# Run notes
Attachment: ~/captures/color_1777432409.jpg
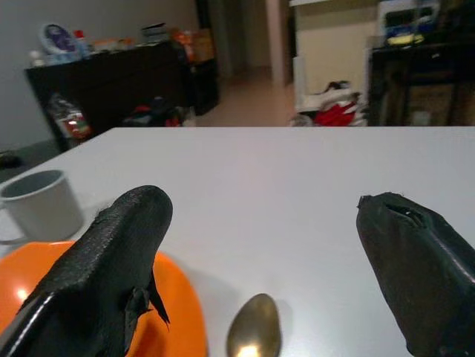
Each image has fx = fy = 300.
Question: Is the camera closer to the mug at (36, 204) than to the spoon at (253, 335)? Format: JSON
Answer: {"value": false}

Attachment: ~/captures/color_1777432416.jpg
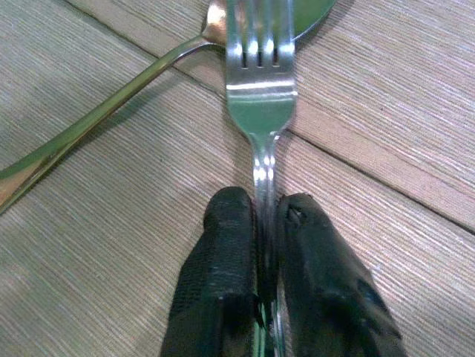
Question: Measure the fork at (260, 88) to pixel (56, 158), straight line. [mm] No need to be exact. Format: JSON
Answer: {"value_mm": 84}

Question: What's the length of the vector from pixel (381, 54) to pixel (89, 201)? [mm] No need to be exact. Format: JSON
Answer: {"value_mm": 132}

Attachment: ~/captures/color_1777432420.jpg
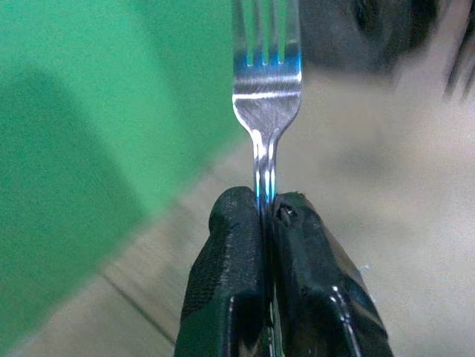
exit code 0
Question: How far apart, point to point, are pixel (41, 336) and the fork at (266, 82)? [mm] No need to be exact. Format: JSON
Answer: {"value_mm": 298}

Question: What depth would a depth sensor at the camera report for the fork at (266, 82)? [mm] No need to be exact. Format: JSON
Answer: {"value_mm": 110}

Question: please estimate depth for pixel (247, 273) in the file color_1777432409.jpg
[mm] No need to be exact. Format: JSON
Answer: {"value_mm": 312}

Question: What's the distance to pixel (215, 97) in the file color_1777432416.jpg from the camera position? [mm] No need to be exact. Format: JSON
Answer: {"value_mm": 124}

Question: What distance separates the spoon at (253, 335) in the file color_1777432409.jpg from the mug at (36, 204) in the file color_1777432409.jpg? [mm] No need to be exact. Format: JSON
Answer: {"value_mm": 308}

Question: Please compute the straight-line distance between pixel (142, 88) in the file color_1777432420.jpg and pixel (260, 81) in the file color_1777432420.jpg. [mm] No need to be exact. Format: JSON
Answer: {"value_mm": 219}

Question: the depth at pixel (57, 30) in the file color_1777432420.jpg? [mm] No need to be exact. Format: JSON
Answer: {"value_mm": 229}

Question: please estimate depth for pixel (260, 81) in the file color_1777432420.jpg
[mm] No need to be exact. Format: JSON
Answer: {"value_mm": 110}

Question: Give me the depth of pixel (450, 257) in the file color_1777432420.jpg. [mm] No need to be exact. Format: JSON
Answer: {"value_mm": 228}

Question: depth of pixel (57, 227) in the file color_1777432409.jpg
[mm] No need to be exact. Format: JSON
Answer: {"value_mm": 394}

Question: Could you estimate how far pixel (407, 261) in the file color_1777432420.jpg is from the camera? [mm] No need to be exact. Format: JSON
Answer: {"value_mm": 233}

